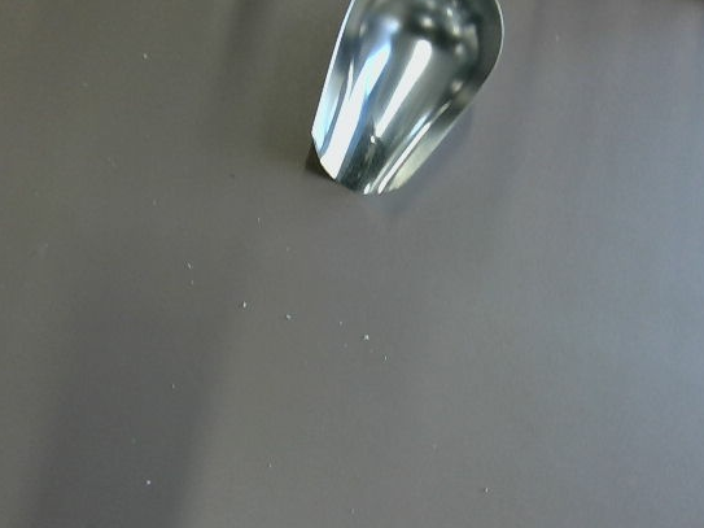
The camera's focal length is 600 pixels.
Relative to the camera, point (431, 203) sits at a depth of 399 mm.
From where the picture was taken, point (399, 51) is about 383 mm away.
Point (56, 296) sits 363 mm from the camera.
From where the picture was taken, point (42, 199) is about 369 mm away.
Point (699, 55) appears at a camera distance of 435 mm.
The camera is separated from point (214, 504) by 360 mm.
